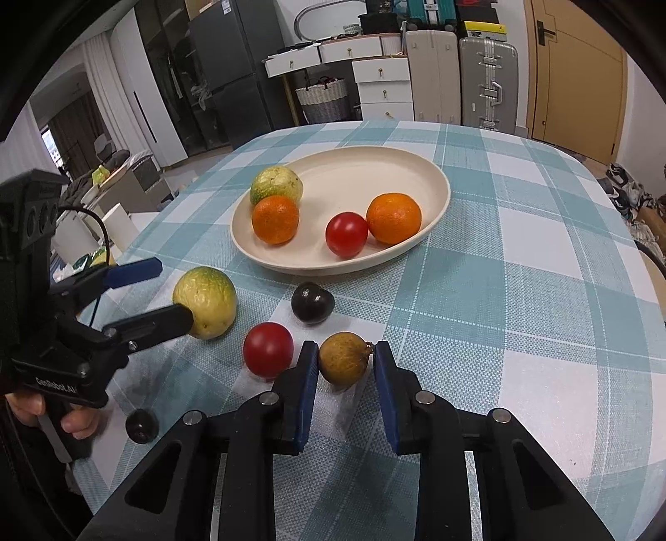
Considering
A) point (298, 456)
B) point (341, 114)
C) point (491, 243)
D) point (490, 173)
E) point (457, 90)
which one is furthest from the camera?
point (341, 114)

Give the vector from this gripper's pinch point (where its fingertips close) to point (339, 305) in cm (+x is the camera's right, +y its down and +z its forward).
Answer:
(-0.5, -2.5, 3.6)

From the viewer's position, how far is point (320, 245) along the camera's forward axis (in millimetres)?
199

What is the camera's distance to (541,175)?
231mm

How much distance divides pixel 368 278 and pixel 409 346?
58mm

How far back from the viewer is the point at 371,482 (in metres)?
0.10

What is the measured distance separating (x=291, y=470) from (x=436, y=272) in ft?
0.50

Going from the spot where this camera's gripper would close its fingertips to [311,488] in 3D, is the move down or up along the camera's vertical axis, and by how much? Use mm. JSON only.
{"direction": "down", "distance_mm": 64}

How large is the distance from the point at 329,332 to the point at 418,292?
62 mm

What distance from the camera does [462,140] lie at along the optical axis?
311 millimetres

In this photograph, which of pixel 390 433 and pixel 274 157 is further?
pixel 274 157

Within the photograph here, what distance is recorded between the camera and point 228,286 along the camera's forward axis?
15.3 cm

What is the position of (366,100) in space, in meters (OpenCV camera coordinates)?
(0.133, -1.182, 1.293)

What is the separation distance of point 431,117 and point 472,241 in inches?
59.99

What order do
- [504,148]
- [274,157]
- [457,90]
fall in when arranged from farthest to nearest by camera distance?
[457,90]
[274,157]
[504,148]

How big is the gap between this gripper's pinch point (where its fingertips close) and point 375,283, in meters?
0.06

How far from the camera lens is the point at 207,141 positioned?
77.77 inches

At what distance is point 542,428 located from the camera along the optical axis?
9.0 centimetres

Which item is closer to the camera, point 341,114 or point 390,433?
point 390,433

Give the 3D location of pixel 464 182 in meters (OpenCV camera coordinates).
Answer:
(0.126, -0.112, 0.234)

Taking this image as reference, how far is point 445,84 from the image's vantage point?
103.0 cm

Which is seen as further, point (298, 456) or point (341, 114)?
point (341, 114)

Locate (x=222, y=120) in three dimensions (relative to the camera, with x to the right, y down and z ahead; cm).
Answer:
(-104.8, -142.5, 163.8)

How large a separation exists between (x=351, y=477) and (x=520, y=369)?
0.11 m

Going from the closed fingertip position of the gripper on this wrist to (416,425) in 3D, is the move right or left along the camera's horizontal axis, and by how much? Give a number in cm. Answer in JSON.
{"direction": "right", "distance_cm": 2.1}

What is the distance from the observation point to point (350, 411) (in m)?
0.12

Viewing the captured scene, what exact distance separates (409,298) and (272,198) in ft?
0.43
